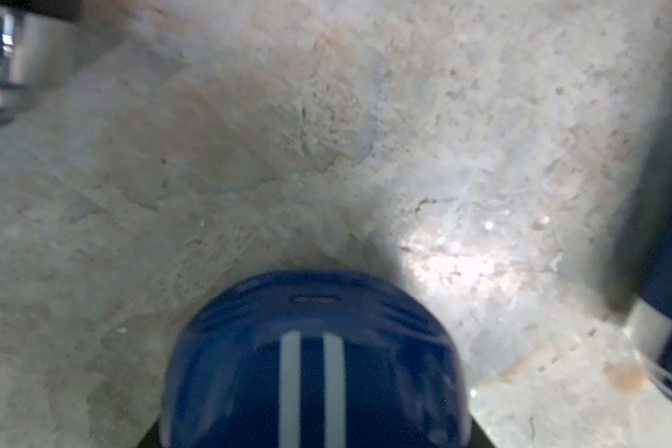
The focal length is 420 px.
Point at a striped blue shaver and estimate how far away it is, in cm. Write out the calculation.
Position in the image: (314, 375)
Opposite edges: (161, 411), (467, 411)
Span in the image = 467 - 161 = 306 px
Real span ≈ 5.0 cm
Depth = focal length * real span / span in the image = 420 * 5.0 / 306 = 6.9 cm
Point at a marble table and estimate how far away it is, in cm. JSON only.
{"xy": [369, 2], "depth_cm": 7.5}
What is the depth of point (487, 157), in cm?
8.5
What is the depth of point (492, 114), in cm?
8.2
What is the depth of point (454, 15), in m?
0.08
